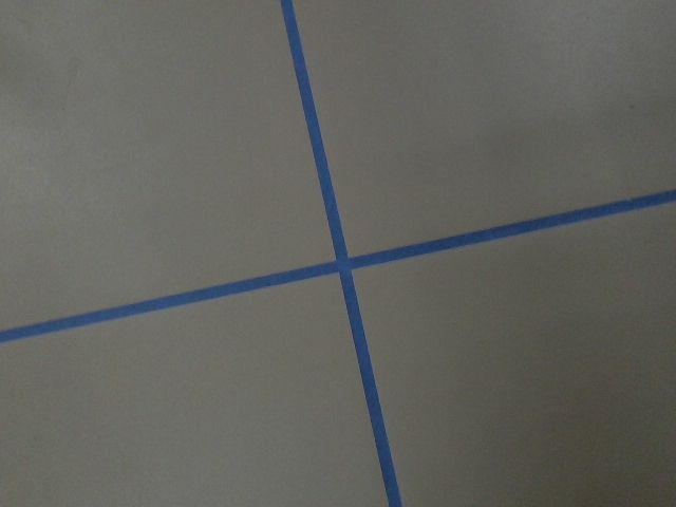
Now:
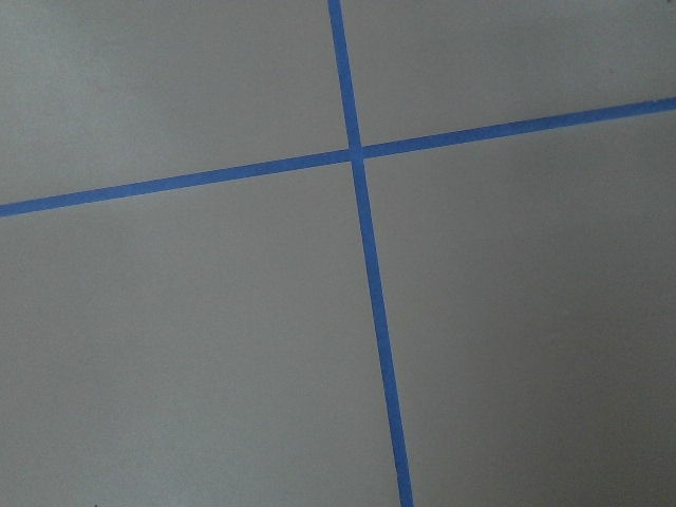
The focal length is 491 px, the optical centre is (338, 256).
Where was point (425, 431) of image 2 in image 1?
out of view
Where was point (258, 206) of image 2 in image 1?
[250, 322]
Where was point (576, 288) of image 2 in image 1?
[568, 387]
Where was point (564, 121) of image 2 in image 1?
[542, 224]
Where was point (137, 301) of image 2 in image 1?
[133, 425]
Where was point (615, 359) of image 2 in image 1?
[613, 456]
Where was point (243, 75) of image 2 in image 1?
[230, 195]
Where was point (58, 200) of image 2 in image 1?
[50, 326]
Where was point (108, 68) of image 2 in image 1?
[97, 193]
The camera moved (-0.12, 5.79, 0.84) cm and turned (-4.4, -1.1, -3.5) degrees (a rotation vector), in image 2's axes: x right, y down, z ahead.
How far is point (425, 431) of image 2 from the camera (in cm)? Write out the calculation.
Match in image 1: out of view, so can't triangulate
Depth by eye ≈ 37.7 cm
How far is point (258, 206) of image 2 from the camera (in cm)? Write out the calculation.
Match in image 1: (250, 322)
Lens distortion: small
Without the rotation = (250, 322) rotated by (4.4, 1.1, 3.5) degrees = (258, 279)
Parallax in y = 279 - 206 = 73 px
Pixels from centre = 279 - 256 = 23 px
Depth = (focal length · move down - pixels from centre · move ahead) / parallax = (491 · 5.79 - 23 · 0.84) / 73 = (2842.89 - 19.32) / 73 = 2823.57 / 73 = 38.7 cm
